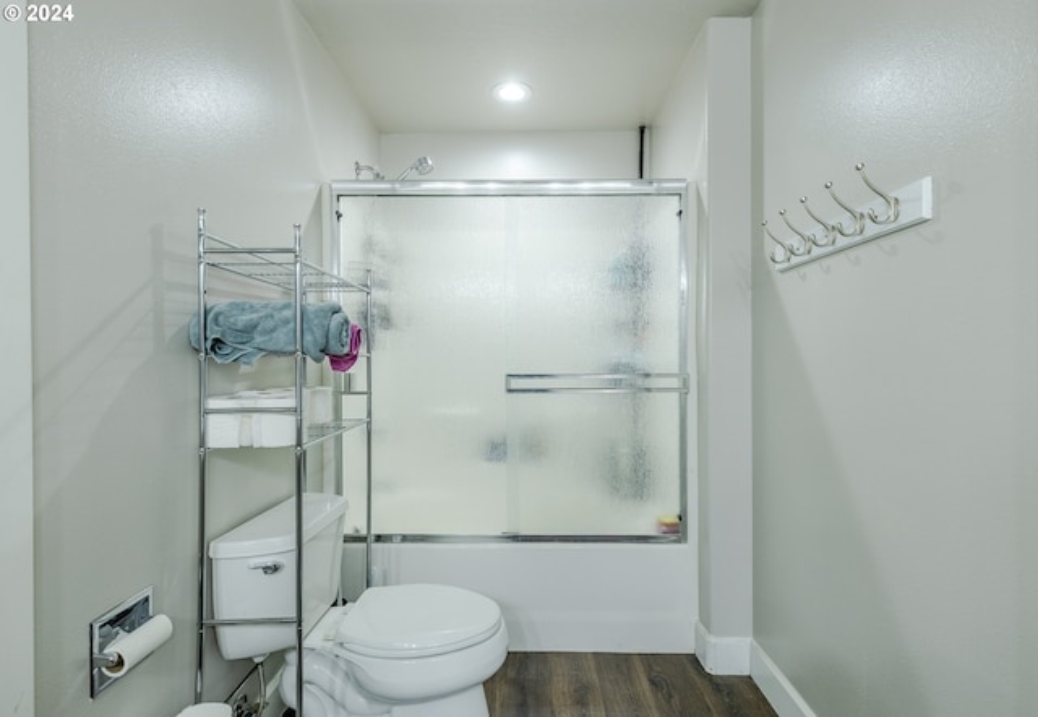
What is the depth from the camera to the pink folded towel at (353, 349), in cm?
159.2
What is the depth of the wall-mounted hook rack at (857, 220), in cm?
128.2
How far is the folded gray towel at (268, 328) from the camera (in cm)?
134.6
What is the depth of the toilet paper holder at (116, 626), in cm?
107.3
